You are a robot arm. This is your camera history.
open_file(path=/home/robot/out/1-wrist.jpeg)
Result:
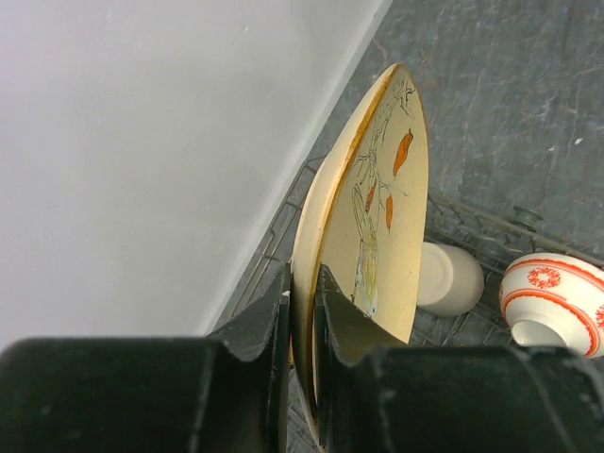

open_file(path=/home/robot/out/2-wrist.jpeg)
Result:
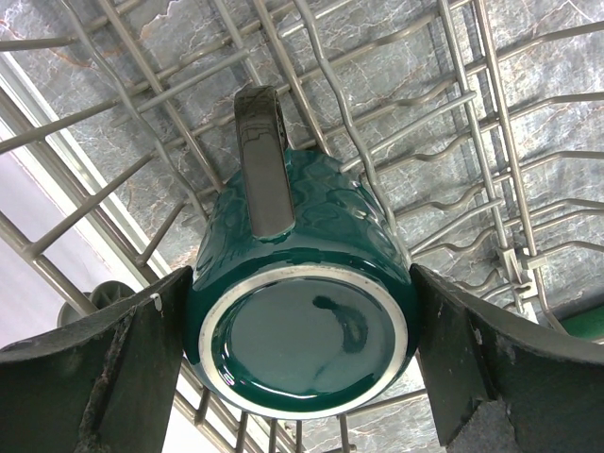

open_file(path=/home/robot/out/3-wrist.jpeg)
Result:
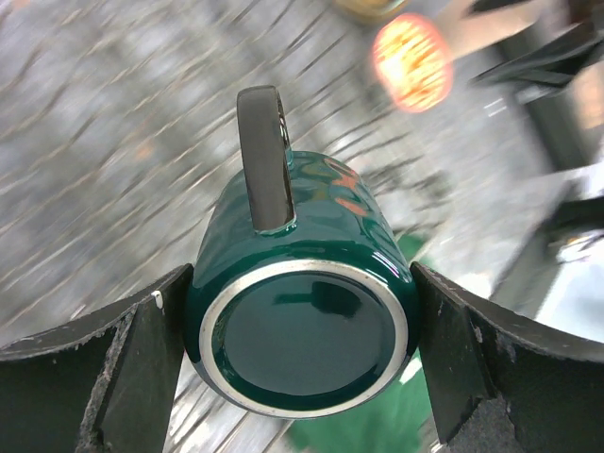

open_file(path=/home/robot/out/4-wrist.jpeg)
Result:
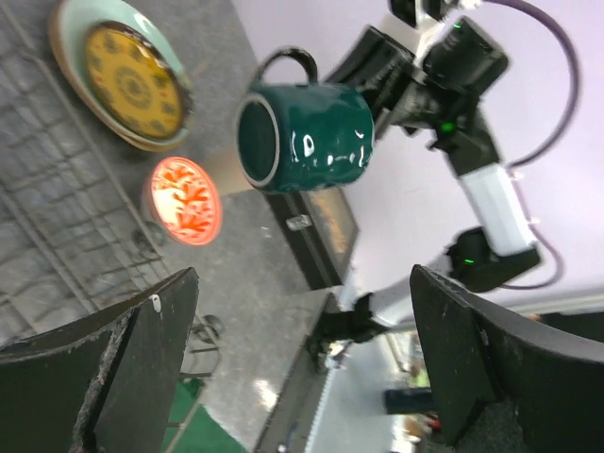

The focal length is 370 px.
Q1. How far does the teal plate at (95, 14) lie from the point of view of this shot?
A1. Roughly 42.9 cm.

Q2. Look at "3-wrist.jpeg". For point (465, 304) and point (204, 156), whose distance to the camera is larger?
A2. Point (204, 156).

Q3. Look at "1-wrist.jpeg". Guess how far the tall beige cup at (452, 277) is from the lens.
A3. Roughly 33.5 cm.

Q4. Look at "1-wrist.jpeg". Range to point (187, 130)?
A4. Roughly 49.0 cm.

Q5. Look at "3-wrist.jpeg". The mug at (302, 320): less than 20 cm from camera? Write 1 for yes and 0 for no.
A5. 1

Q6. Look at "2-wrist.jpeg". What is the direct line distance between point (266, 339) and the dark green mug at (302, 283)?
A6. Roughly 1.9 cm.

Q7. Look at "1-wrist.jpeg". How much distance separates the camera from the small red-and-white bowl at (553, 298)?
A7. Roughly 32.5 cm.

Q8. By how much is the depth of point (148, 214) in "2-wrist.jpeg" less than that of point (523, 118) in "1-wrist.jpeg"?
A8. 26.6 cm.

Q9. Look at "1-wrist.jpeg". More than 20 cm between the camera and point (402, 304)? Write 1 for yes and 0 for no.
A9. 1

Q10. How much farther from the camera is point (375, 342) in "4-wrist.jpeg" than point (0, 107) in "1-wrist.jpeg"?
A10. 78.9 cm.

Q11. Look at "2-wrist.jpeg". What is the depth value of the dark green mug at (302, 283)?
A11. Roughly 10.7 cm.

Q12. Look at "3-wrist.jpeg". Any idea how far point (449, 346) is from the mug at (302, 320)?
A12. Roughly 4.4 cm.

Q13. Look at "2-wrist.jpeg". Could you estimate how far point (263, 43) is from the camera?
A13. Roughly 16.3 cm.

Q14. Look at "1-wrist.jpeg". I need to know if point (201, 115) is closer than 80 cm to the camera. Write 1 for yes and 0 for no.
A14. 1

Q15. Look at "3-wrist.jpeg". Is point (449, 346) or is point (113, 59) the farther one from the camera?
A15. Point (113, 59).

